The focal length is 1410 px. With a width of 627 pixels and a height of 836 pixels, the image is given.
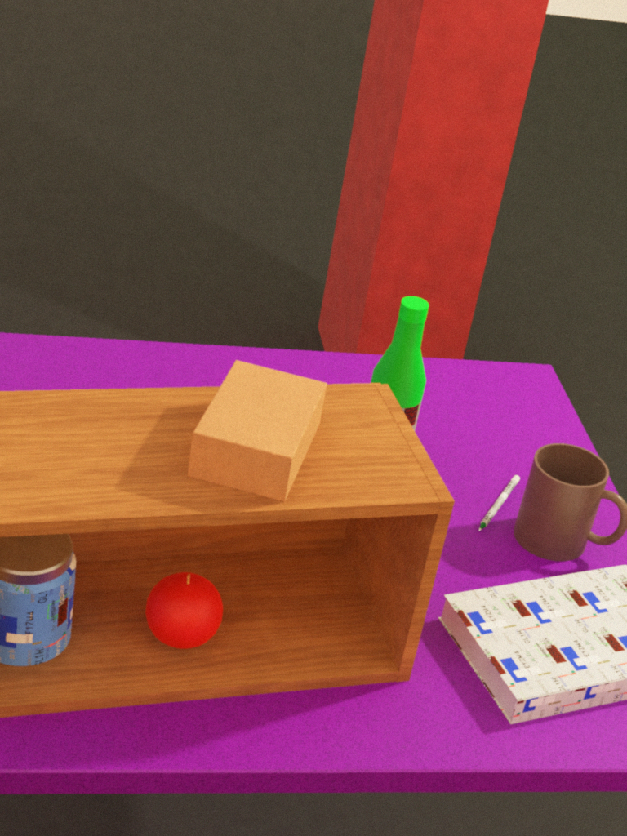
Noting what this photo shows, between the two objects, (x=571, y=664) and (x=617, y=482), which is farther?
(x=617, y=482)

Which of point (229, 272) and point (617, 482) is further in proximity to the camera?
point (229, 272)

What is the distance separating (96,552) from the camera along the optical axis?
141.2 cm

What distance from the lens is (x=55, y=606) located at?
49.26 inches

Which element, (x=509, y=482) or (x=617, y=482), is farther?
(x=617, y=482)

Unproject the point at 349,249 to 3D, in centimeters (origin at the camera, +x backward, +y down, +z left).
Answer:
(-304.1, -36.4, -7.8)

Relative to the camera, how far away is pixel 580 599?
1454mm

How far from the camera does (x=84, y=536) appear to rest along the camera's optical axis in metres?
1.397

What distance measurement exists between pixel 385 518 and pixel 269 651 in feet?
0.558

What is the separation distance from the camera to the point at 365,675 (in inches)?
52.72

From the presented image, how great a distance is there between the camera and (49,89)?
435.7 cm

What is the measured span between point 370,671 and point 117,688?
242mm

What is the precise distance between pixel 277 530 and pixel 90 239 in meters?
2.233

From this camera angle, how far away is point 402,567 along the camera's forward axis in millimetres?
1333

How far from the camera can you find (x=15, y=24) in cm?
480.7

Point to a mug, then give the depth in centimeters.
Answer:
(562, 506), 151.5 centimeters

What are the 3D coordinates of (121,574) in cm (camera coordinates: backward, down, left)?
(-140.7, 15.6, 19.2)

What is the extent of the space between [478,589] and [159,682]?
0.381 metres

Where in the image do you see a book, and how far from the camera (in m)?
(545,641), 1.390 m
